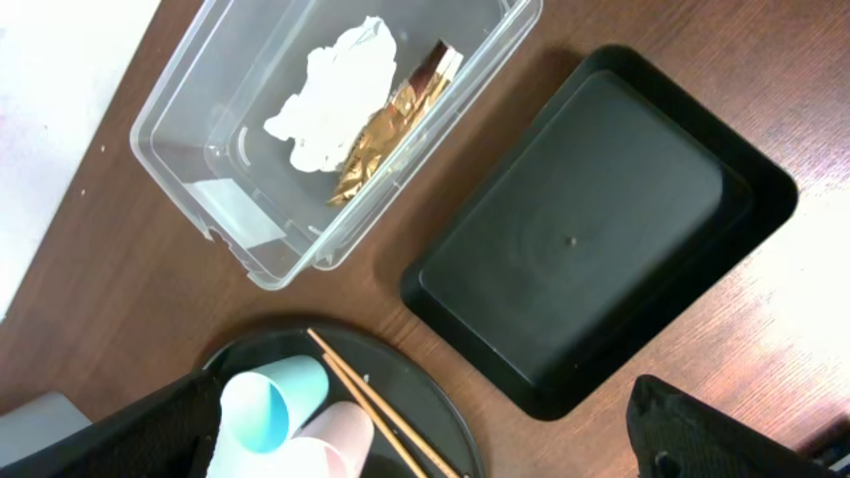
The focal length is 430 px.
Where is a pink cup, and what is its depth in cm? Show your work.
Position in the image: (326, 452)
Opposite edges: (292, 439), (372, 439)
Apparent size = 372 - 292 = 80 px
Actual size ~ 7.9 cm
Distance = focal length * actual size / apparent size = 430 * 7.9 / 80 = 42.5 cm
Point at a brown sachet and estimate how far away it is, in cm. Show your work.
Position in the image: (393, 121)
Opposite edges: (336, 188), (455, 51)
Apparent size = sqrt((455 - 336)**2 + (188 - 51)**2) = 181 px
Actual size ~ 15.6 cm
Distance = focal length * actual size / apparent size = 430 * 15.6 / 181 = 37.1 cm
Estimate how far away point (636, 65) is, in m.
0.333
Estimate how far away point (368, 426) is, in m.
0.441
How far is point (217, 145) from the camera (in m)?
0.440
